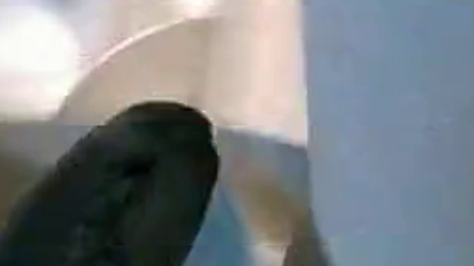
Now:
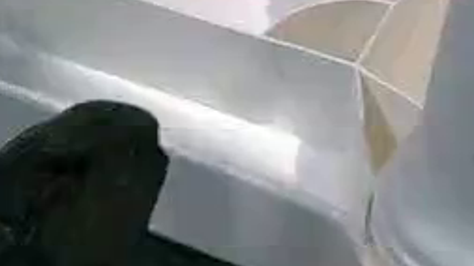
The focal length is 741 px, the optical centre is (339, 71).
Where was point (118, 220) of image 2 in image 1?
on the gripper
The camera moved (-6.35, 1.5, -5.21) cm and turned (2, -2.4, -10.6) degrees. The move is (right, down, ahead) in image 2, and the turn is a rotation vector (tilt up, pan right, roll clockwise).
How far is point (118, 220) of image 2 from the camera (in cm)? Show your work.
In image 1: it moves with the camera, so can't triangulate
Depth by eye ≈ 8.5 cm
